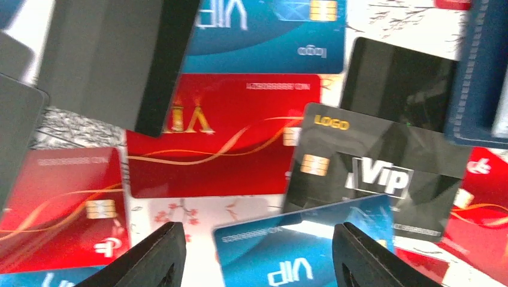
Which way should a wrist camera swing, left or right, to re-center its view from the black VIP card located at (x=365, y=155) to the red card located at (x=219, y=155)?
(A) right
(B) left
(B) left
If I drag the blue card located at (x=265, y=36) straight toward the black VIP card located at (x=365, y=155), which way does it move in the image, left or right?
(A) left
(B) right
(B) right
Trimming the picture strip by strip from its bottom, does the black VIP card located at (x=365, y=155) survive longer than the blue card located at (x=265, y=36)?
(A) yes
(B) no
(B) no
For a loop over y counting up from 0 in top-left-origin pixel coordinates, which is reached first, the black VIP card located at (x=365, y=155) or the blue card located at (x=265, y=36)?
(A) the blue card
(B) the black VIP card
(A) the blue card
